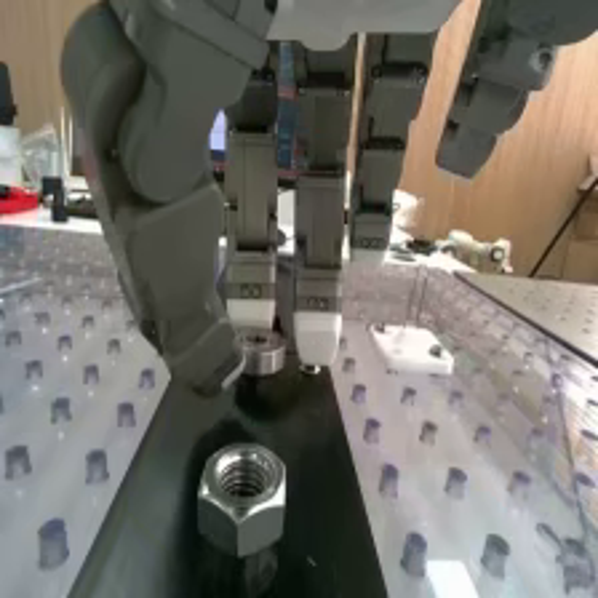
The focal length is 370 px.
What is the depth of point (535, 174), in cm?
273.0
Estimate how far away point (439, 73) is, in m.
2.54
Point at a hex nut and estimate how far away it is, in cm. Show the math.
Location: (228, 508)
Opposite edges: (198, 500), (284, 500)
Span in the image = 284 - 198 = 86 px
Physical span ≈ 1.8 cm
Distance = focal length × physical span / span in the image = 370 × 1.8 / 86 = 7.7 cm
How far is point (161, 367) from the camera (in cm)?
17.2
